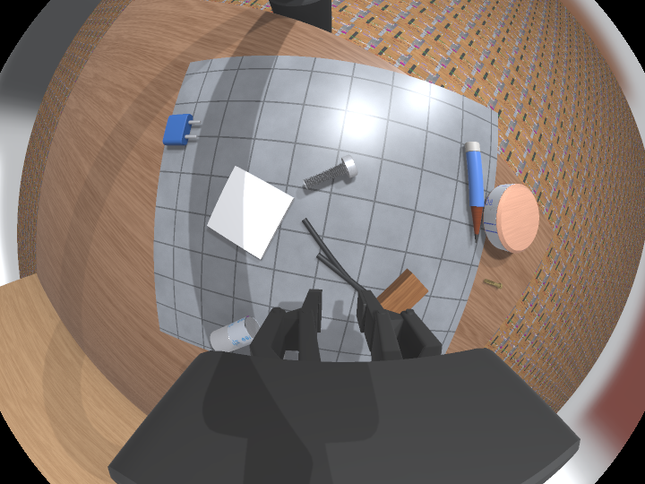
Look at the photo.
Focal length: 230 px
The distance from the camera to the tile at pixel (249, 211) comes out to 23.4 cm.
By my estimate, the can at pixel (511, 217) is 19.7 cm from the camera.
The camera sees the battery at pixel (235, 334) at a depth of 23.6 cm.
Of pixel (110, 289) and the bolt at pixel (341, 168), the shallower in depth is the bolt at pixel (341, 168).
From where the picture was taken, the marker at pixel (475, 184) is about 21.1 cm away.
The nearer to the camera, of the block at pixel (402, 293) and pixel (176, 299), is the block at pixel (402, 293).
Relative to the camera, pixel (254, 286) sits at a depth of 25.7 cm.
